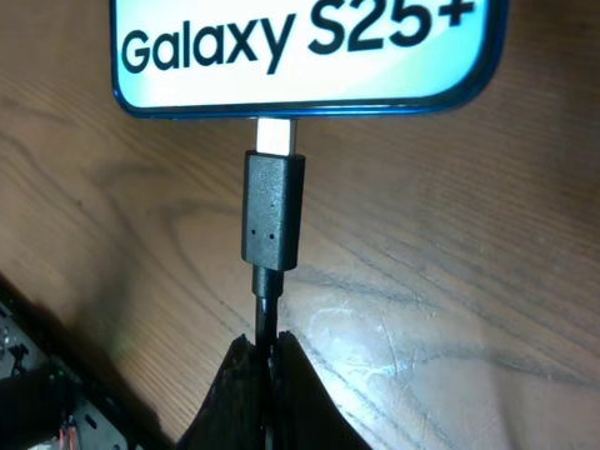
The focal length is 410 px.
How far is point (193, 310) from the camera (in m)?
0.322
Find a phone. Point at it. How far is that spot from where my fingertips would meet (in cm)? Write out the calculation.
Where the fingertips would meet: at (252, 371), depth ≈ 9.5 cm
Phone: at (216, 58), depth ≈ 7.1 cm
Forward = object depth − fingertip depth = 7.1 − 9.5 = -2.4 cm
Right of the fingertips ≈ -0.6 cm
Down from the fingertips ≈ -6.4 cm
Total distance = √(forward² + right² + down²) = √((-2.4)² + (-0.6)² + (-6.4)²) = 6.9 cm
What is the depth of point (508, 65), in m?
0.218
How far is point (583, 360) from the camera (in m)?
0.196
